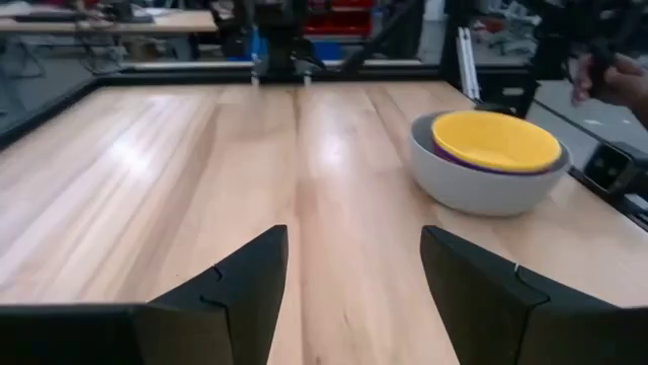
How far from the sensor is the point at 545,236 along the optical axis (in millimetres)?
308

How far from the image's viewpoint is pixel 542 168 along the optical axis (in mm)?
287

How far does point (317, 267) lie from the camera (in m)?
0.271

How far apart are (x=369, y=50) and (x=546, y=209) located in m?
0.486

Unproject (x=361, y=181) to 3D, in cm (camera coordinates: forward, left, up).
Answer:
(37.9, -4.1, 0.4)

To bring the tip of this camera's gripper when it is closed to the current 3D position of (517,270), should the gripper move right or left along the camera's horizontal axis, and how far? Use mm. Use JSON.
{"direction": "right", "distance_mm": 32}

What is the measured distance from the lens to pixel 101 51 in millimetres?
2679

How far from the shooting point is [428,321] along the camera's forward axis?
23.2cm

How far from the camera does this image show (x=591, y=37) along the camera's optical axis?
57.6 centimetres

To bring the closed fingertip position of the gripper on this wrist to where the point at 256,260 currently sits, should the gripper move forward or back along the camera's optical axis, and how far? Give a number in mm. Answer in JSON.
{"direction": "back", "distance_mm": 30}

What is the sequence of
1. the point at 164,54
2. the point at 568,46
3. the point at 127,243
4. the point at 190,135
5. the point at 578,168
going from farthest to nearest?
the point at 164,54
the point at 568,46
the point at 190,135
the point at 578,168
the point at 127,243

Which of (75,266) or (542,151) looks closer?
(75,266)

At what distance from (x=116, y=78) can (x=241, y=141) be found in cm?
40.0

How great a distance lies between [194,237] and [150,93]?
18.00 inches

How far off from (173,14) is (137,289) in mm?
2485

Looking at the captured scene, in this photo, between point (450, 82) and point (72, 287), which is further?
point (450, 82)

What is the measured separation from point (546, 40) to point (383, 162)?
1.844ft

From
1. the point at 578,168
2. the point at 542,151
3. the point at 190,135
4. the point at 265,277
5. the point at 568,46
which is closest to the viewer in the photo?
the point at 265,277

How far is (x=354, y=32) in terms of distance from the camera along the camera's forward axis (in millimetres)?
4164

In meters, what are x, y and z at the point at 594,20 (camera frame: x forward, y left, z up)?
(0.560, -0.463, 0.284)

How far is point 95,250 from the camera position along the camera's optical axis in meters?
0.280

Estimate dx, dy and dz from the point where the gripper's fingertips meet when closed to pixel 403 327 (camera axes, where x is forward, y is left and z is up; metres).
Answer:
(0.118, -0.043, -0.080)

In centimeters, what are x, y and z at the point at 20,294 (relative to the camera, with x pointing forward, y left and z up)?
(24.2, 22.8, -8.1)

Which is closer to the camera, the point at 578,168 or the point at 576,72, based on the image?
the point at 578,168

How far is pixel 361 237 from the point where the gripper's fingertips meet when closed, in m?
0.195

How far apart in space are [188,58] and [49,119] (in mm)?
2061

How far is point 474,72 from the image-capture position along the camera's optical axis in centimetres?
64.6
